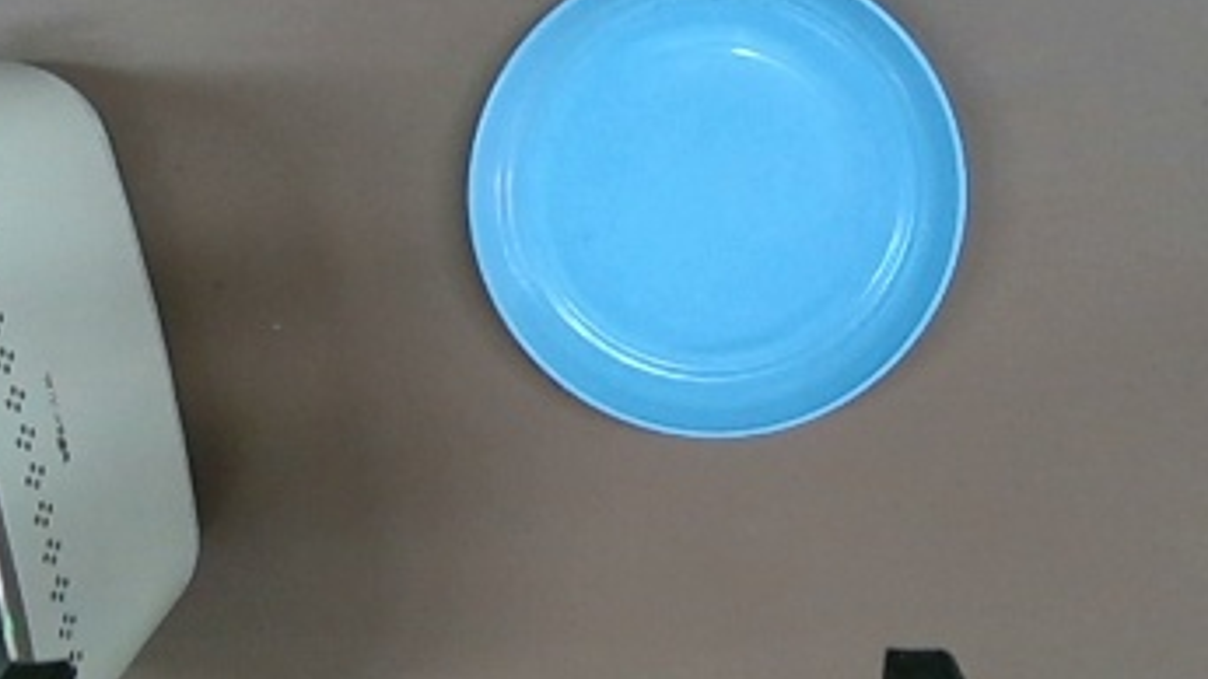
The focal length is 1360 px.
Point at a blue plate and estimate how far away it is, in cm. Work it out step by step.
Location: (716, 155)
Opposite edges: (470, 192), (964, 192)
Size in the image = 964 - 470 = 494 px
Physical size ≈ 19.9 cm
Distance = focal length · physical size / size in the image = 1360 · 19.9 / 494 = 54.8 cm
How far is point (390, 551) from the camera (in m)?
0.594
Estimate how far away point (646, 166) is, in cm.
55.6
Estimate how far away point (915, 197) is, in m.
0.551
